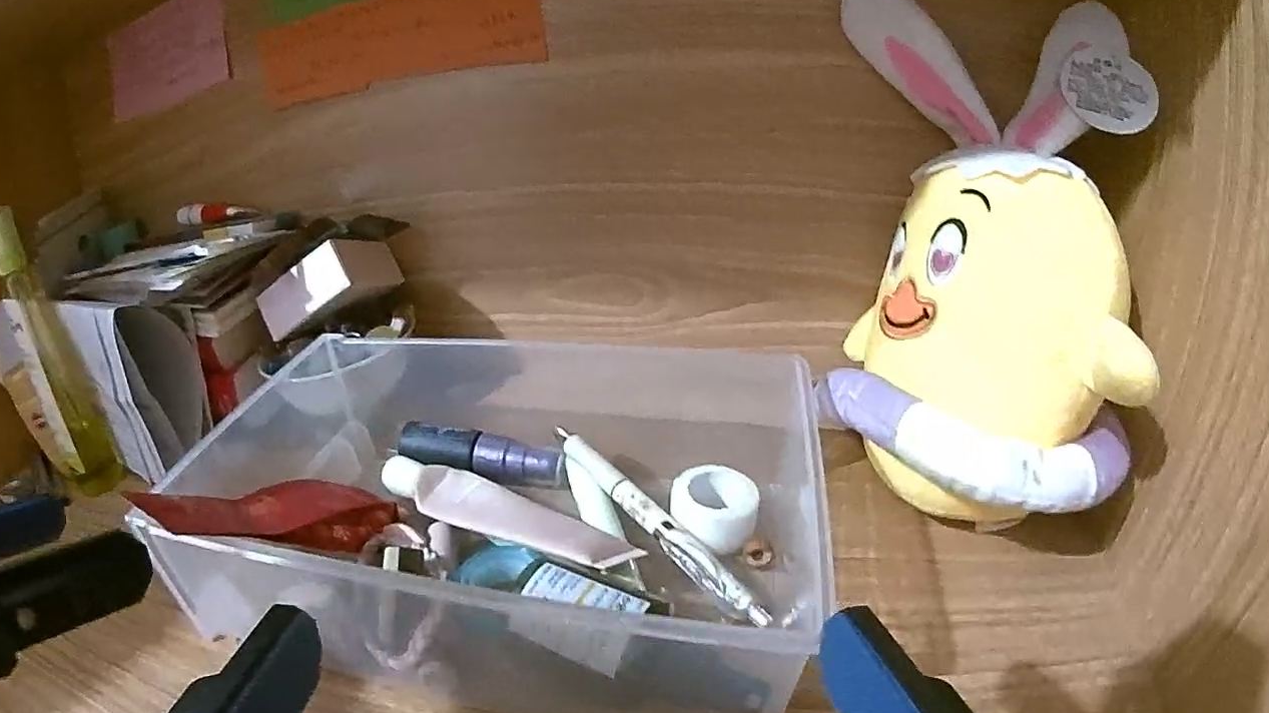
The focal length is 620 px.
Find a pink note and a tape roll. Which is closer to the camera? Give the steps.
Pink note: pixel (168, 52), depth ≈ 33.9 cm
Tape roll: pixel (714, 504), depth ≈ 27.9 cm
Comparison: 27.9 < 33.9
Closer to the camera: tape roll
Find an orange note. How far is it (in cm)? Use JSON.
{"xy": [469, 20], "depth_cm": 30.5}
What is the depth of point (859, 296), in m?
0.34
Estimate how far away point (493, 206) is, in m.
0.37
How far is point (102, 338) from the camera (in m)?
0.30
